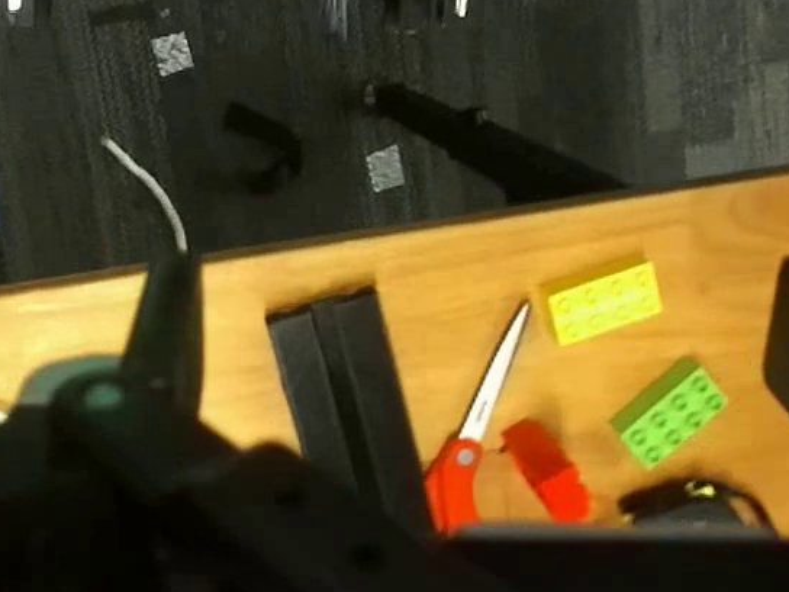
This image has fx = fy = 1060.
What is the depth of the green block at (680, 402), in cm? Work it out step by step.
Actual size ≈ 6.4 cm
Opposite edges: (628, 447), (710, 377)
Size in the image = √((710 - 628)² + (447 - 377)²) = 108 px
Depth = focal length × actual size / size in the image = 1060 × 6.4 / 108 = 62.8 cm
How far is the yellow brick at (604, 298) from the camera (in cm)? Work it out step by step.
Actual size ≈ 6.6 cm
Opposite edges: (550, 316), (656, 281)
Size in the image = √((656 - 550)² + (316 - 281)²) = 112 px
Depth = focal length × actual size / size in the image = 1060 × 6.6 / 112 = 62.5 cm
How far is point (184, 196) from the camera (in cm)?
150.1
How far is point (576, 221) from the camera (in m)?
0.614
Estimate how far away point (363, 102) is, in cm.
150.8
